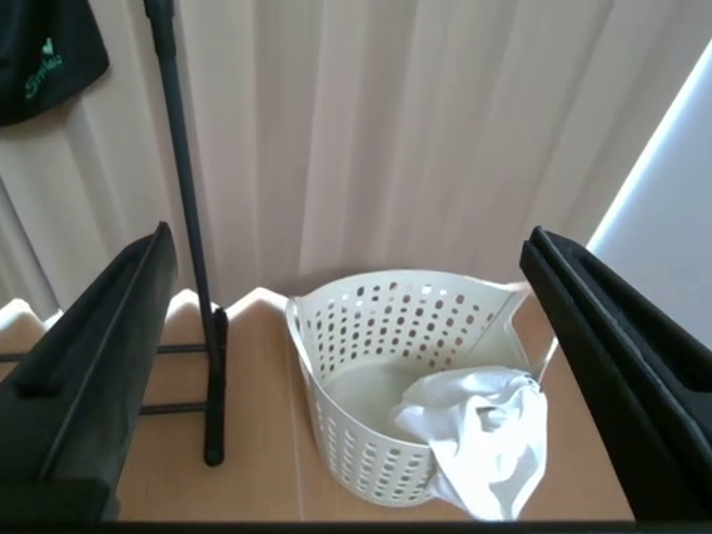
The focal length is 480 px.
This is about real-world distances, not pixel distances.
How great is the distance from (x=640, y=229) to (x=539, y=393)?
682 millimetres

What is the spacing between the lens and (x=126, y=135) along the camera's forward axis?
0.94m

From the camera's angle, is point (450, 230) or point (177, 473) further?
point (450, 230)

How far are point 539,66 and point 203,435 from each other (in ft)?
3.46

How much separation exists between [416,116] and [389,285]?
359 millimetres

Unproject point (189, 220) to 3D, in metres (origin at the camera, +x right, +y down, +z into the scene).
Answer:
(-0.284, -0.079, 0.797)

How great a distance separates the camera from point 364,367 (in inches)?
45.80

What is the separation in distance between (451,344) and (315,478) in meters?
0.41

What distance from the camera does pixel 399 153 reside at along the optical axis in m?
1.07

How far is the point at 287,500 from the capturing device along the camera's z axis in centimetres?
96.2

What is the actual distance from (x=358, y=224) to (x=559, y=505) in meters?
0.76

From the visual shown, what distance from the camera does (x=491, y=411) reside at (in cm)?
78.2

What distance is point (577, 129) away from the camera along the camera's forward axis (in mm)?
1133

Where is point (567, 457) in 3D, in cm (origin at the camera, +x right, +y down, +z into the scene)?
(47.8, 43.3, 112.2)

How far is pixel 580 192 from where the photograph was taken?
1272 mm

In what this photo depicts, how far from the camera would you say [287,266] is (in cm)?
126.2

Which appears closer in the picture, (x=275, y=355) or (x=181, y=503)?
(x=181, y=503)

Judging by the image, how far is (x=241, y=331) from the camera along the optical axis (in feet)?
4.17

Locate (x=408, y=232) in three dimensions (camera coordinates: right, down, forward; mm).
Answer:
(133, -89, 1251)

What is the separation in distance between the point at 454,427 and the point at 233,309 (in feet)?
2.46

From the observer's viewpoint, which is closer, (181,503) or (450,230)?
(181,503)
